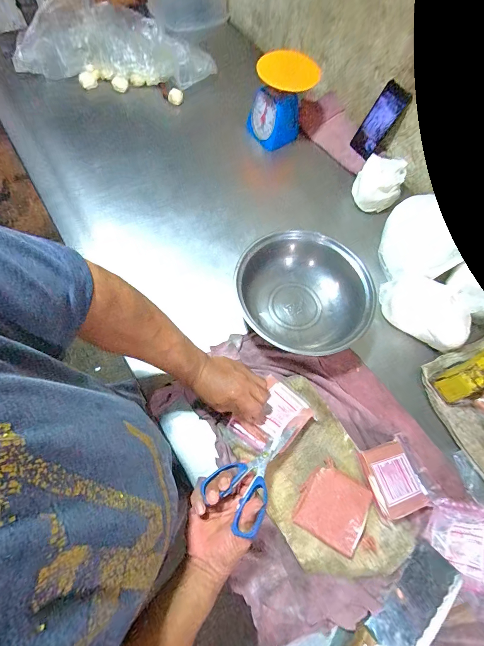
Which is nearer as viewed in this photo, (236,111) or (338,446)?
(338,446)

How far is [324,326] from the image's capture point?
623mm

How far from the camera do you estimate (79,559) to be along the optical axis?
8.21 inches

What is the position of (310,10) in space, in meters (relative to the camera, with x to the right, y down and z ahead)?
(0.196, -0.893, 0.847)

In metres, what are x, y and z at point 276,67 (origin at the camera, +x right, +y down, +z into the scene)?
(0.084, -0.628, 0.730)

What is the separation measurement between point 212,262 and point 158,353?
1.166 feet

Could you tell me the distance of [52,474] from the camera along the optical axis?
199 mm

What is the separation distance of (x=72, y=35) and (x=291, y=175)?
0.770 m

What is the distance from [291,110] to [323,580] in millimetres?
1023

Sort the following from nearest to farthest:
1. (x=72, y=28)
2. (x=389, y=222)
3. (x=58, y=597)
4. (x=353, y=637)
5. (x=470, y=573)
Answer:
(x=58, y=597) → (x=353, y=637) → (x=470, y=573) → (x=389, y=222) → (x=72, y=28)

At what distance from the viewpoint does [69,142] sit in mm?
1029

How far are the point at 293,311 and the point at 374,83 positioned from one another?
651 millimetres

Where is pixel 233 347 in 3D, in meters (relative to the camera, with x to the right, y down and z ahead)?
(-0.017, 0.050, 0.593)

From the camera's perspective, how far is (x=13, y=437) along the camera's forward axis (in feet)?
0.567

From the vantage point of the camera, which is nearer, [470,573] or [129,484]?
[129,484]

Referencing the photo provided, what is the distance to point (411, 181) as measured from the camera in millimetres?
829

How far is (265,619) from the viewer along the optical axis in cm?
45.5

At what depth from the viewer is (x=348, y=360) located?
0.624 metres

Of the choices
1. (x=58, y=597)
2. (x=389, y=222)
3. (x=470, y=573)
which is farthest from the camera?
(x=389, y=222)

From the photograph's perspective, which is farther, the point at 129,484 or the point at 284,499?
the point at 284,499

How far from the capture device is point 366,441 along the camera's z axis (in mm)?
553

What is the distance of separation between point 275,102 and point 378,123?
0.918 feet

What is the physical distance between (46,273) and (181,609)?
1.362 feet
